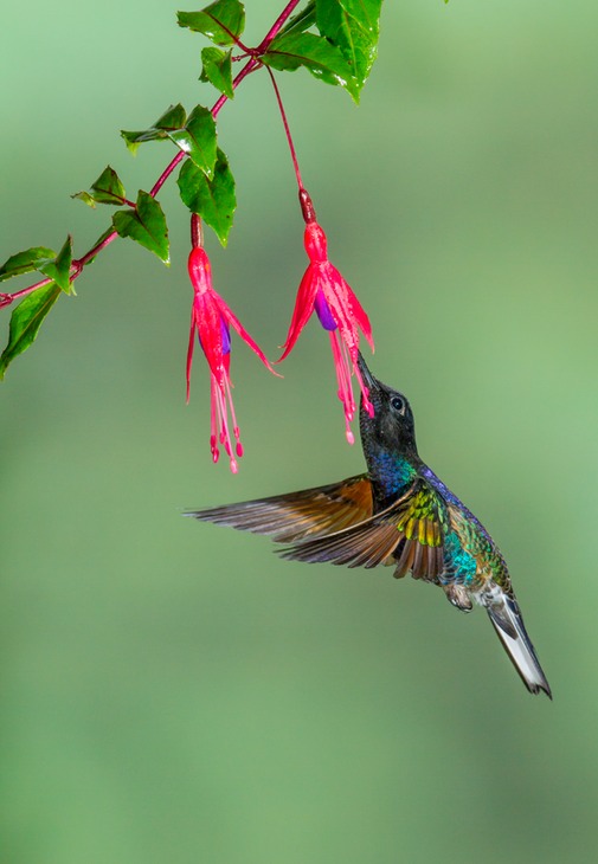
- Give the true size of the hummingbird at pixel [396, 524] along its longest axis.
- Looks like 12.6 centimeters.
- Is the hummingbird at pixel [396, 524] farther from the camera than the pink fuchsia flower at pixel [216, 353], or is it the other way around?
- The hummingbird, it's more distant.
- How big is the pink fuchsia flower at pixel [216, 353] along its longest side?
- Best guess, 5.7 centimeters.
